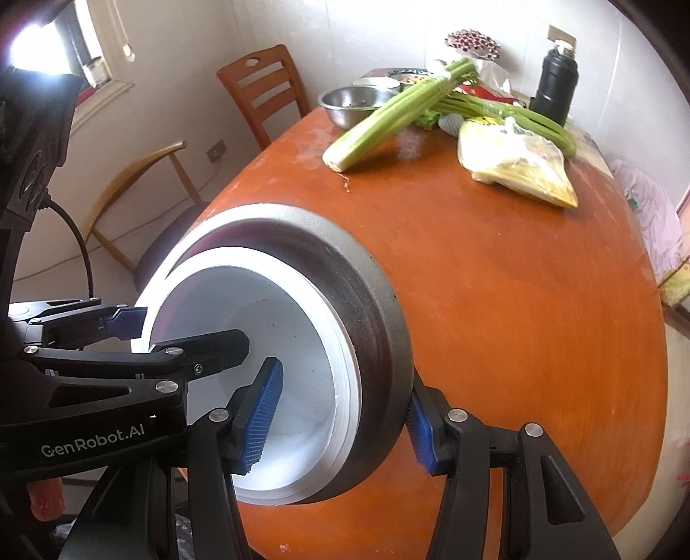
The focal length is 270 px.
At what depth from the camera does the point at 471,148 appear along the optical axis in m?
0.33

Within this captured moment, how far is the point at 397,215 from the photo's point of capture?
1.074ft

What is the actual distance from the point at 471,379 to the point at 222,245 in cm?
23.2

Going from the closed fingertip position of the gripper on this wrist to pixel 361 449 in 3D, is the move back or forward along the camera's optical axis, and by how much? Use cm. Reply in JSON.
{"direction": "back", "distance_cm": 4.2}

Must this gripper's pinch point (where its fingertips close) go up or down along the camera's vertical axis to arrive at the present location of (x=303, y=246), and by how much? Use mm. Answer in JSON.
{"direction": "up", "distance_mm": 56}

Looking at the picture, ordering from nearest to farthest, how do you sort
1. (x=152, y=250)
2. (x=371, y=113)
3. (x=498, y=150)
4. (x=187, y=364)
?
(x=187, y=364) < (x=498, y=150) < (x=371, y=113) < (x=152, y=250)

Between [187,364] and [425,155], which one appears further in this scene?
[425,155]

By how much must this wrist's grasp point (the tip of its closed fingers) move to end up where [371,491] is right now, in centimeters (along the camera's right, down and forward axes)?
(2.5, 13.3, 5.3)

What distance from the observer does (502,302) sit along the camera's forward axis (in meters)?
0.26

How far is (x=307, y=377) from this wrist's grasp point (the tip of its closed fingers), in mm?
18

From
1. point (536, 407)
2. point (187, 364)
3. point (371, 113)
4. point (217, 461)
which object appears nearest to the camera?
point (217, 461)

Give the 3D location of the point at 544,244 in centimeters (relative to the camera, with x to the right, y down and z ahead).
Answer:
(28.2, -6.9, 28.6)

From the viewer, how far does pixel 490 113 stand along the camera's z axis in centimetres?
36.8

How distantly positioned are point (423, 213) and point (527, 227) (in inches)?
6.25

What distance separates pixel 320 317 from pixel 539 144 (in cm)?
50.6

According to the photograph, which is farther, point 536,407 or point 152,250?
point 152,250

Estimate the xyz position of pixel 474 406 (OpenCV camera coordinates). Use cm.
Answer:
(12.3, 10.4, 20.9)

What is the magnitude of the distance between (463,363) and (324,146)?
0.42m

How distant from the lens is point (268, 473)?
0.308ft

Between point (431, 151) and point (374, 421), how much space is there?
0.45 meters

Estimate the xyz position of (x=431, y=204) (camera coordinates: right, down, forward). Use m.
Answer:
(0.124, -0.123, 0.333)

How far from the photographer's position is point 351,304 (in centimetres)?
10.0

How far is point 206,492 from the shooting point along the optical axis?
43mm

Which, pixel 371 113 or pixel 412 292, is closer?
pixel 412 292

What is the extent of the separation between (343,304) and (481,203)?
1.092ft

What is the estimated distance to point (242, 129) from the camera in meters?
1.10

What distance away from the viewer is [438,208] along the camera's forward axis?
32.8 cm
